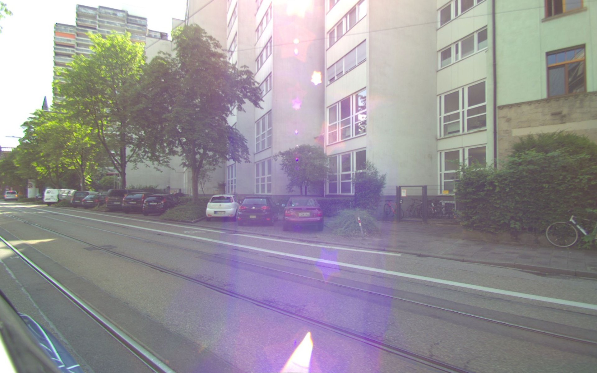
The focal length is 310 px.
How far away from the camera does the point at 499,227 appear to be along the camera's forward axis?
9166mm

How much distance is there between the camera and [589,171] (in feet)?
26.2

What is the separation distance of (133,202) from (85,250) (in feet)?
52.6

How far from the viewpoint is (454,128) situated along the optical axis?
20.0 meters

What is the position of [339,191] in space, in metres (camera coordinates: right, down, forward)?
(3.84, 0.52, 26.20)

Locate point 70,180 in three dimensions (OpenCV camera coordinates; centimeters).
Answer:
(-3819, -87, 5313)

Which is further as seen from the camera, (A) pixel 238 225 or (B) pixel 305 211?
(A) pixel 238 225

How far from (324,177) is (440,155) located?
792cm

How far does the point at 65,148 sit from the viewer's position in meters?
34.4

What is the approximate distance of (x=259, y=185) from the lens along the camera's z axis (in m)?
27.5

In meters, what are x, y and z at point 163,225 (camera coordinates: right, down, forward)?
(-6.45, 1.91, 15.38)

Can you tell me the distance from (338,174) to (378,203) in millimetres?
5724

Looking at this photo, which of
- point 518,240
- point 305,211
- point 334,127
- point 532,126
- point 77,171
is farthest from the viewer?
point 77,171

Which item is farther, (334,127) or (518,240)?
(334,127)

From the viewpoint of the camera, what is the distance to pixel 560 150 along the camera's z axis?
889cm

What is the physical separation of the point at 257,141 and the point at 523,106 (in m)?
20.6

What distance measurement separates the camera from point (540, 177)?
8.60 metres

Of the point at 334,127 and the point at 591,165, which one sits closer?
the point at 591,165

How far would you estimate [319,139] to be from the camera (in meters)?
25.6

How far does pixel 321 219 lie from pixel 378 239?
2574mm

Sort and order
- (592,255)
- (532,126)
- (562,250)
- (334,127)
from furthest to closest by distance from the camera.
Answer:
(334,127) > (532,126) > (562,250) > (592,255)

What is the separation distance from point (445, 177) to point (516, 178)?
12.1 m

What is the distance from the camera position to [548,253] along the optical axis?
7330mm
